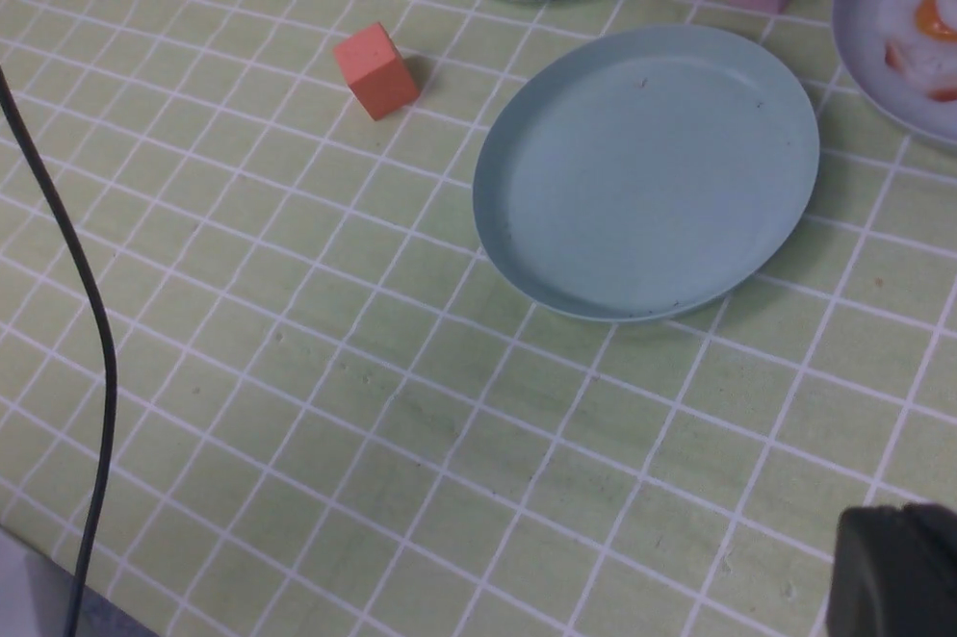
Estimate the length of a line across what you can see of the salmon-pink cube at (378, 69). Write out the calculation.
Physical size ~ 3.6 cm
Endpoints: (349, 86), (401, 57)
Size in the image = sqrt((401 - 349)**2 + (86 - 57)**2) = 60 px
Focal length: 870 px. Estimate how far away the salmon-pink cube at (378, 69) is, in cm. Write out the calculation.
Distance = focal length * physical size / size in the image = 870 * 3.6 / 60 = 52.2 cm
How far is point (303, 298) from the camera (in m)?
0.52
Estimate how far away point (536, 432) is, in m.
0.44
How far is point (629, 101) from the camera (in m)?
0.51
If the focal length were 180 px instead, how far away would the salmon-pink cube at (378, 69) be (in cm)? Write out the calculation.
Distance = focal length * physical size / size in the image = 180 * 3.6 / 60 = 10.8 cm
